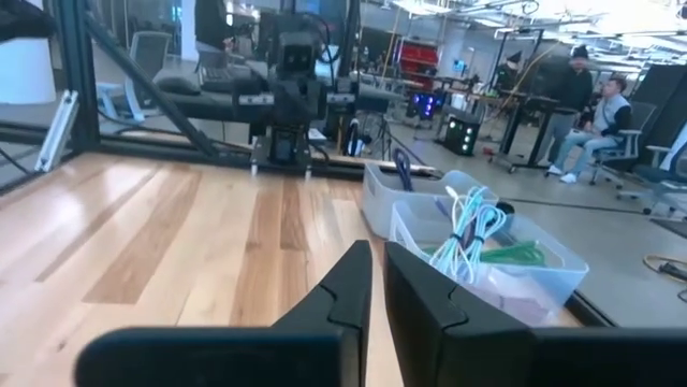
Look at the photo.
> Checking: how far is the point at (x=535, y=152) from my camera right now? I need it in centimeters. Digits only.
464.3
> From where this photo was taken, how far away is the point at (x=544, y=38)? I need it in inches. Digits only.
164.4
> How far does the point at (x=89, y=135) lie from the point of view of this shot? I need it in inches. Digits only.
25.0
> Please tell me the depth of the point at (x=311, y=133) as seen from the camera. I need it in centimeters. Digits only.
73.4
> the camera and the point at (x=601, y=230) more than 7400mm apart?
No.
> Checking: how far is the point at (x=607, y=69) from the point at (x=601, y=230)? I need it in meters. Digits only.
2.221
